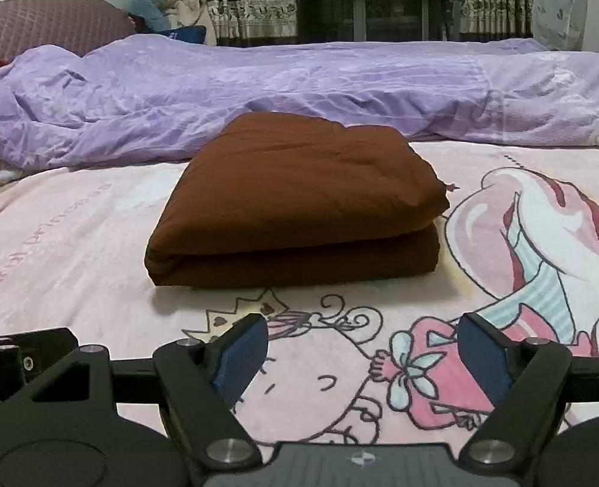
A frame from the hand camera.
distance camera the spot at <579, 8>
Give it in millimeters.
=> roughly 1788 millimeters
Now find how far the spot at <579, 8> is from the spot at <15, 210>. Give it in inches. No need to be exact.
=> roughly 101 inches
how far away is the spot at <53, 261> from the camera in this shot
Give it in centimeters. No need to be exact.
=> roughly 51 centimeters
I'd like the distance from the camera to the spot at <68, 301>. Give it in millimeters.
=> roughly 438 millimeters
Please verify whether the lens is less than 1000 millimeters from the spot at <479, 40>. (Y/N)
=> N
